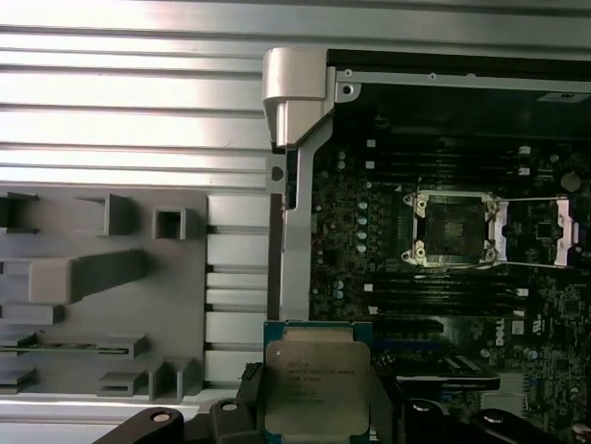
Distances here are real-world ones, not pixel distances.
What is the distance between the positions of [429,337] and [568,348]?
14.2 centimetres

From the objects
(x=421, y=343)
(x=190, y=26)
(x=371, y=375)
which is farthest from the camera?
(x=190, y=26)

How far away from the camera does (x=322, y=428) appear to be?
152mm

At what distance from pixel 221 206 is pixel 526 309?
0.321 metres

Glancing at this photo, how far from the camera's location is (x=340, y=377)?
15.3cm

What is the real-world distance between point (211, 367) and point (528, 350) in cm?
31.7

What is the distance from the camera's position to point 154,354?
1.243ft

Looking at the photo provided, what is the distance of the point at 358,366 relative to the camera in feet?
0.502

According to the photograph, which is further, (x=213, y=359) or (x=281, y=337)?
(x=213, y=359)

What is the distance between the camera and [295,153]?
0.238m

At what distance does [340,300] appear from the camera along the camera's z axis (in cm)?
36.9

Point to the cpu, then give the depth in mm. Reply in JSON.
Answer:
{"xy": [315, 385], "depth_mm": 153}

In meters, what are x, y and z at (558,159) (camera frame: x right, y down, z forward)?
(0.262, -0.063, 0.377)

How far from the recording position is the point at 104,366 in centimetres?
37.7

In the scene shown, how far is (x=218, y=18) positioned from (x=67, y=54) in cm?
15.9

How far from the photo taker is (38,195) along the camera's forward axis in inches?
15.00

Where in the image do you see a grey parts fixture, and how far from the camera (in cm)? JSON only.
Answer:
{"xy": [95, 283], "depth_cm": 28.2}

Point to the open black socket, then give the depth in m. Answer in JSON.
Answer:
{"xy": [456, 229], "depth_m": 0.371}

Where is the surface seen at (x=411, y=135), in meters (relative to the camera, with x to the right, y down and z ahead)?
(0.113, -0.084, 0.373)

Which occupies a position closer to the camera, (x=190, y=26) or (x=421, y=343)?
(x=421, y=343)
